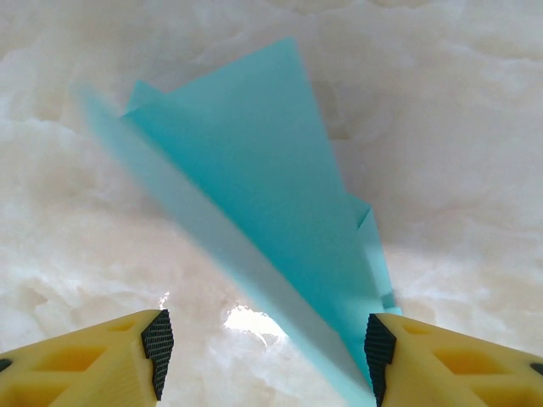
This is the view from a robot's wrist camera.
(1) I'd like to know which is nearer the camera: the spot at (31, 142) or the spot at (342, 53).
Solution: The spot at (342, 53)
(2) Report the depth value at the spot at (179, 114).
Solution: 122 mm
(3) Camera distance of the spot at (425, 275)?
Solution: 123 mm
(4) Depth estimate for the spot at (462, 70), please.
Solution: 108 mm
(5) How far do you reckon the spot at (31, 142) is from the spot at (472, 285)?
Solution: 178 mm
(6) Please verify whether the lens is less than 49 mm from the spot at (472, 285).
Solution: Nope
